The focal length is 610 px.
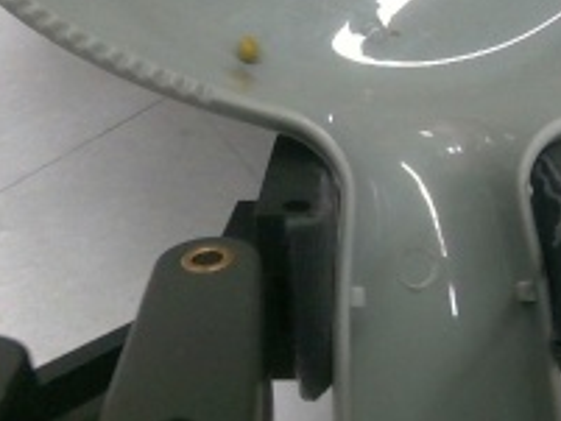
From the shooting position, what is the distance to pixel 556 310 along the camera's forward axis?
8.0 centimetres

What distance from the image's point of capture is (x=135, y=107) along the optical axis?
6.50 inches

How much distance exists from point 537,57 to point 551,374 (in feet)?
0.20

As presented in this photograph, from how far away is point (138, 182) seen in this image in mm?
157

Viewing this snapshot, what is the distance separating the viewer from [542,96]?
98 millimetres

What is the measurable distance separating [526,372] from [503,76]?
55 millimetres

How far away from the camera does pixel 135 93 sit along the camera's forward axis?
0.546 feet

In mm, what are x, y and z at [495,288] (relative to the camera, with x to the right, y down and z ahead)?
(31, 11, 83)

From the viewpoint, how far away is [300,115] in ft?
0.30

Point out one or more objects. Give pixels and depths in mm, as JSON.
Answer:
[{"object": "grey handle", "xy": [436, 352], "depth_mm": 81}]

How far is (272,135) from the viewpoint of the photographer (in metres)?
0.17

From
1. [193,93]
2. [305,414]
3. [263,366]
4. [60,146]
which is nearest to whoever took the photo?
[263,366]

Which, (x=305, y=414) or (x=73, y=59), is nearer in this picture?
(x=305, y=414)

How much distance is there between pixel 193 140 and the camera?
162 mm

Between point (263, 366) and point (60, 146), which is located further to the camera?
point (60, 146)

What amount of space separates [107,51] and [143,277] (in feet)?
0.23

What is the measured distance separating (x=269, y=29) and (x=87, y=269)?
0.07 m

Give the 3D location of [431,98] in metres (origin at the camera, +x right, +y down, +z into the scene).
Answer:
(0.026, -0.020, 0.103)
